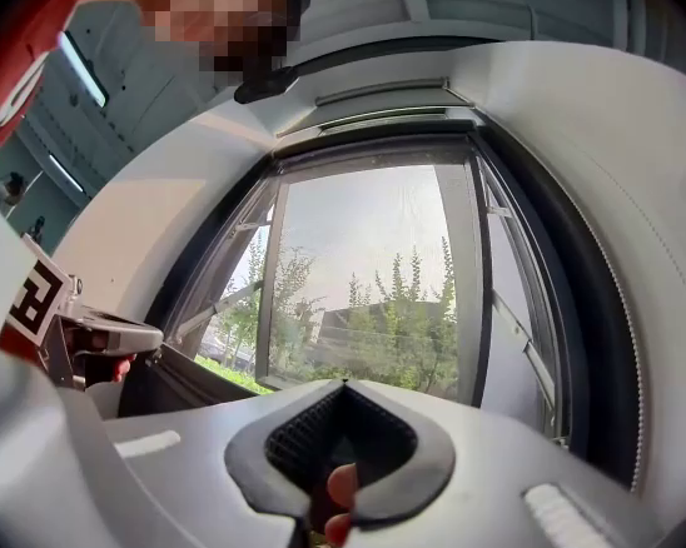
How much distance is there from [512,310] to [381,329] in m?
0.321

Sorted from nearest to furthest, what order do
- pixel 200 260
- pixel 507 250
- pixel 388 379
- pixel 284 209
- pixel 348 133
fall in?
pixel 507 250, pixel 200 260, pixel 388 379, pixel 348 133, pixel 284 209

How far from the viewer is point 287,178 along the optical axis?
0.693 meters

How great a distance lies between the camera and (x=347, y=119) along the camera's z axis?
57.7 centimetres

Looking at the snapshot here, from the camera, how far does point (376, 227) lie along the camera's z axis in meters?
0.563

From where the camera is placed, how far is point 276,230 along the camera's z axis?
2.165 feet

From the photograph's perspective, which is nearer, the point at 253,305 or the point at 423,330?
the point at 423,330

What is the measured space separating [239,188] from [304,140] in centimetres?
28.8

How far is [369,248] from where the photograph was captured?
55.7 cm

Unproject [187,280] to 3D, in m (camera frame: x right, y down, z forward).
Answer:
(-0.366, 0.011, 0.374)

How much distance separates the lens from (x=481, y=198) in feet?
1.390

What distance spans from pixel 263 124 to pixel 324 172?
0.312 metres

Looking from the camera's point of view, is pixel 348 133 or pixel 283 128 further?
pixel 283 128

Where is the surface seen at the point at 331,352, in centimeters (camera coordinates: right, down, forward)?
(-3.6, 23.4, 53.9)

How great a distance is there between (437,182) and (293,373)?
0.766 metres

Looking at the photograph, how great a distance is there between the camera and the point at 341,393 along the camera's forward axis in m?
0.095

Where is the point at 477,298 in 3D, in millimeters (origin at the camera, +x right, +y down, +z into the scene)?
(340, 57, 417)

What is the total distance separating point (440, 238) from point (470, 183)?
19.3 centimetres

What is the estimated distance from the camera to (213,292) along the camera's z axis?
18.51 inches

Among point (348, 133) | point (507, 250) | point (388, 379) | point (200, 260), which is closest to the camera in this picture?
point (507, 250)

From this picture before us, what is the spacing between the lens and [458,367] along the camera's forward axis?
411 millimetres

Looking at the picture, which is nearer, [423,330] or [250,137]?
[423,330]

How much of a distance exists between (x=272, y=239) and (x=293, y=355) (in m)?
0.407
